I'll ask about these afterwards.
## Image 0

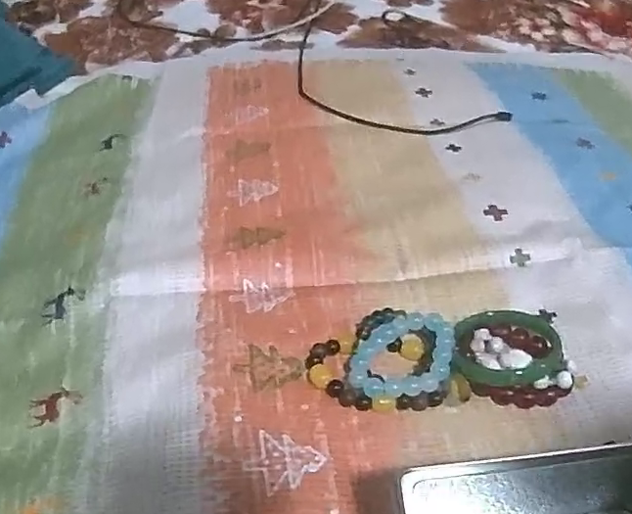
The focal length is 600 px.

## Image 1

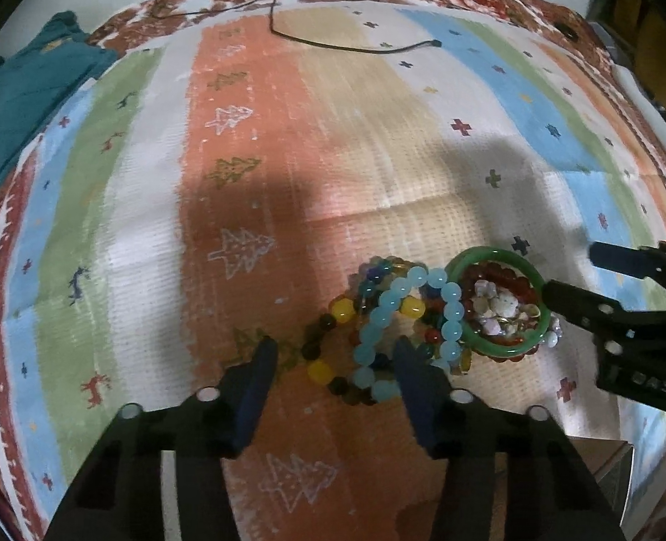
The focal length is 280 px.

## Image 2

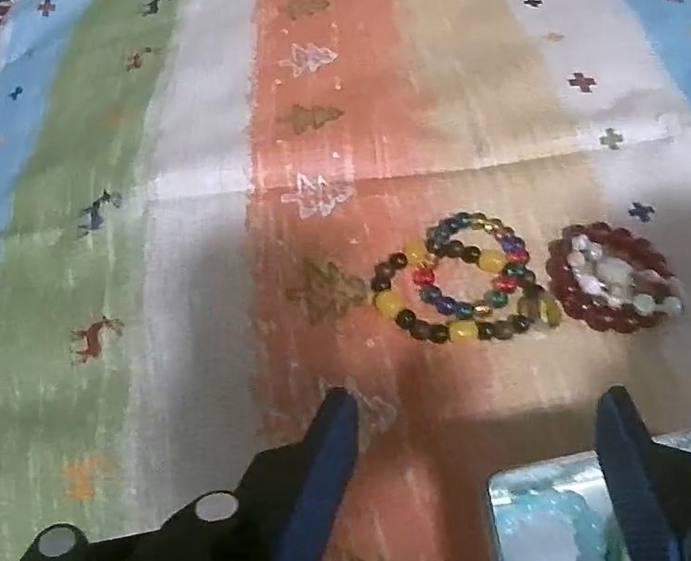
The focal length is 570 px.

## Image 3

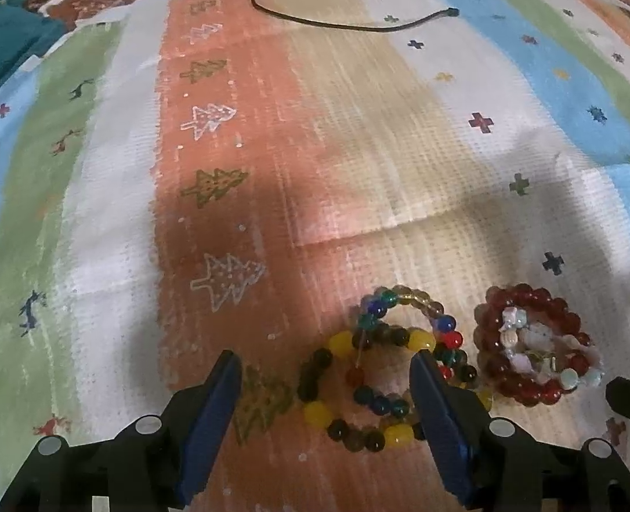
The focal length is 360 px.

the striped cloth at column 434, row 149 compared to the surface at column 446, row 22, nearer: The striped cloth at column 434, row 149
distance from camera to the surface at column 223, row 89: 255 millimetres
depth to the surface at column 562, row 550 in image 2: 212 millimetres
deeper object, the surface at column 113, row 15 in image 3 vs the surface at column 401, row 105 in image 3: The surface at column 113, row 15 in image 3
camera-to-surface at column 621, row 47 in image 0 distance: 834 millimetres
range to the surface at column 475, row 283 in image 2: 289 millimetres
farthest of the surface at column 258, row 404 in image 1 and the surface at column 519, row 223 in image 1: The surface at column 519, row 223 in image 1
